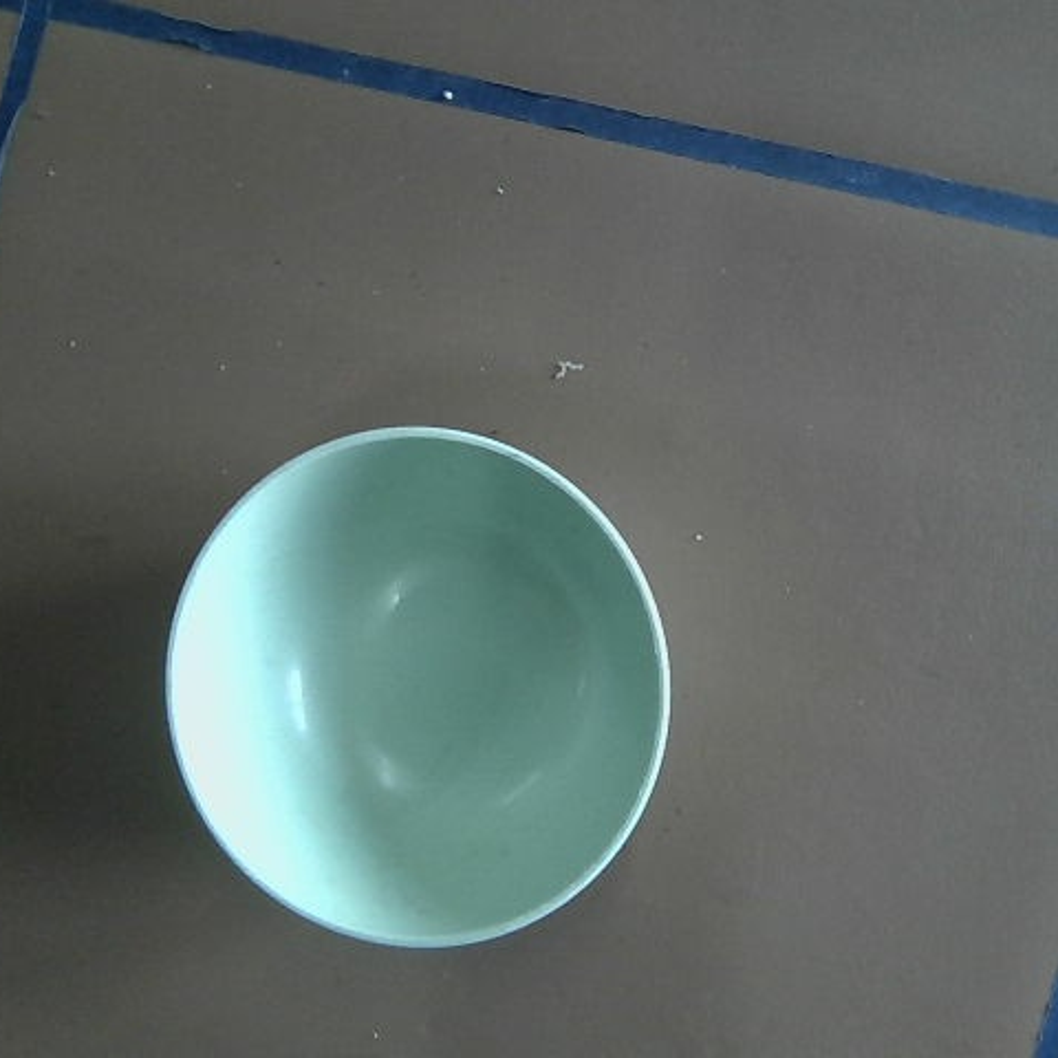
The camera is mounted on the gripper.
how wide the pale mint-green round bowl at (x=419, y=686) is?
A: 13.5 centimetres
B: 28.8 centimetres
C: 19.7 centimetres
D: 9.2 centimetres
A
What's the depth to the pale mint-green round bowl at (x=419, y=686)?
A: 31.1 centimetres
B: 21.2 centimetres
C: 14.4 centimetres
A
